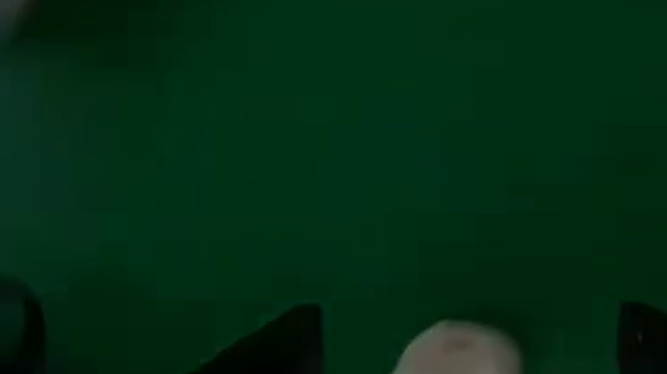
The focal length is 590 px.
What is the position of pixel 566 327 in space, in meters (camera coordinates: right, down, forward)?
(0.073, 0.044, 0.174)

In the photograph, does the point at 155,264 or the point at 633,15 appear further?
the point at 155,264

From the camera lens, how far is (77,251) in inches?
9.43

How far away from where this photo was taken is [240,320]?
21.5 cm

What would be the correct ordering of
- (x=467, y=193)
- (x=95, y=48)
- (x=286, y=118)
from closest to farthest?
(x=467, y=193), (x=286, y=118), (x=95, y=48)

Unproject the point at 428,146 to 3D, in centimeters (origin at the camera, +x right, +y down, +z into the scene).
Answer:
(3.1, -1.3, 19.0)

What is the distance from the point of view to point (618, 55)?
16.8 centimetres

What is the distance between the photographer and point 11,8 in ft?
0.782

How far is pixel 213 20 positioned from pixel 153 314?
109mm

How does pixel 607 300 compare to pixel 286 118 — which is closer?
pixel 607 300

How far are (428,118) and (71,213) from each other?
0.142 metres

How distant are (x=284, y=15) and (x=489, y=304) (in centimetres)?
11.8

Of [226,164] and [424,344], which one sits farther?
[226,164]

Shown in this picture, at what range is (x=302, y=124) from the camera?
20.5cm

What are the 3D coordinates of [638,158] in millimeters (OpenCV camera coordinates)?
(91, -9, 166)

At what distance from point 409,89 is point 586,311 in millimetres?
90

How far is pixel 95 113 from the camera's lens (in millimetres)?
235

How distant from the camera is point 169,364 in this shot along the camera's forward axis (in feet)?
0.740

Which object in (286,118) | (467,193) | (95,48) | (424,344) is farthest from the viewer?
(95,48)

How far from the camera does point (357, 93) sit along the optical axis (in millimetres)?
198

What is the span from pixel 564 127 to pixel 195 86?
0.420ft

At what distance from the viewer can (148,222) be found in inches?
8.98

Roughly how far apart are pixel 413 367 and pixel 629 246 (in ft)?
0.246
